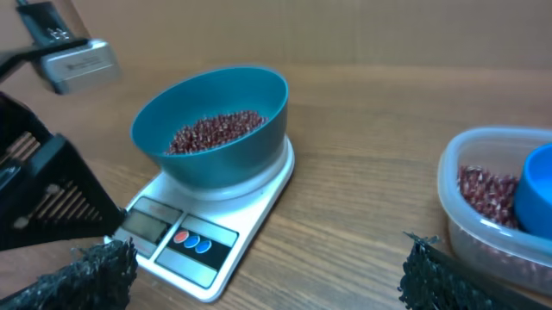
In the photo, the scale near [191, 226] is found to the left of the gripper.
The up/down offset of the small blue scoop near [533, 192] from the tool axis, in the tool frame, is 1.2 in down.
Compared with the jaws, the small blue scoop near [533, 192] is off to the right.
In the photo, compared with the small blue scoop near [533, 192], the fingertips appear lower.
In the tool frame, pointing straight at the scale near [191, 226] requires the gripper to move down.
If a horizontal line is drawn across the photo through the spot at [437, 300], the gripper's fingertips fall above it.
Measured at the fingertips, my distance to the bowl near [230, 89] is 11.8 in.
